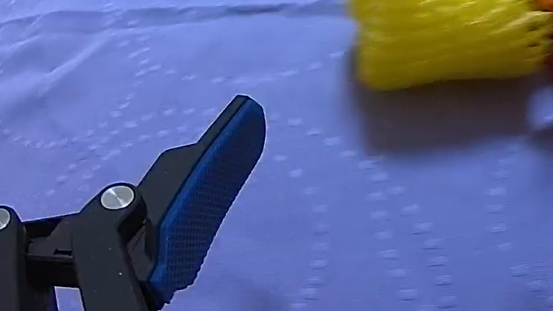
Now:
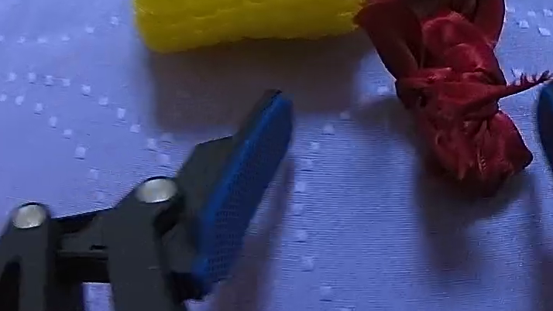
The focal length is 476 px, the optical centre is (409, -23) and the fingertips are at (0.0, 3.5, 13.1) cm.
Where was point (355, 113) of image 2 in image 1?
[532, 135]
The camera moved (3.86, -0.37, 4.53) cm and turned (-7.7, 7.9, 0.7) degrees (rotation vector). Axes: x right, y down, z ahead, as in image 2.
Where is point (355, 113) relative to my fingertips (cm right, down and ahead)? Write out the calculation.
Same point in image 1: (532, 135)
Lens distortion: too large to triangulate
Estimated depth: about 13.4 cm
Right of the camera: about -1.6 cm
Down from the camera: about 4.0 cm
From the fingertips = (right, down, depth) - fingertips = (-1.6, 4.0, 13.4) - (0.0, 3.5, 13.1) = (-1.6, 0.5, 0.3) cm
Between the fingers? yes
